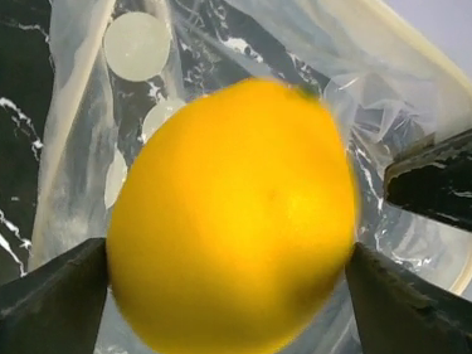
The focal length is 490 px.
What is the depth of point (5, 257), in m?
0.302
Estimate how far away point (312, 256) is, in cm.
12.8
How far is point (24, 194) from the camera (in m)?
0.314
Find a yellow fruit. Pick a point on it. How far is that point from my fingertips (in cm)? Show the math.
Where the fingertips would meet: at (228, 257), depth ≈ 14.9 cm
Yellow fruit: at (230, 233), depth ≈ 12.2 cm
Ahead = object depth − fingertip depth = 12.2 − 14.9 = -2.7 cm
Right of the fingertips ≈ 0.1 cm
Down from the fingertips ≈ -0.9 cm
Total distance = √(ahead² + right² + down²) = √((-2.7)² + 0.1² + (-0.9)²) = 2.8 cm
